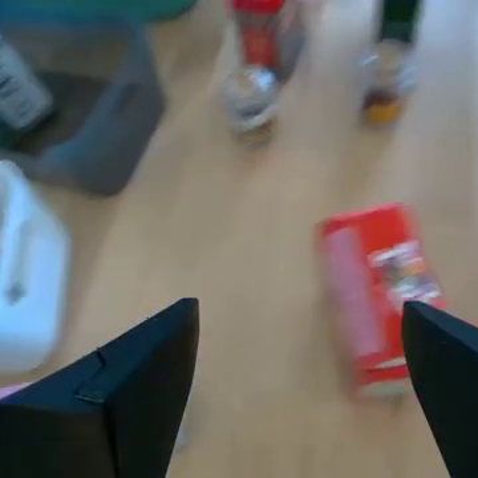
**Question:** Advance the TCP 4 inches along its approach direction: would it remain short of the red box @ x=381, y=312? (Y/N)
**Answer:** N.

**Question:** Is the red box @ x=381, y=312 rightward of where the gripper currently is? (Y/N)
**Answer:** Y.

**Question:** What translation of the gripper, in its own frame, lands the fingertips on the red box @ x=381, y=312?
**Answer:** Right by 1.5 inches; down by 1.1 inches; forward by 2.1 inches.

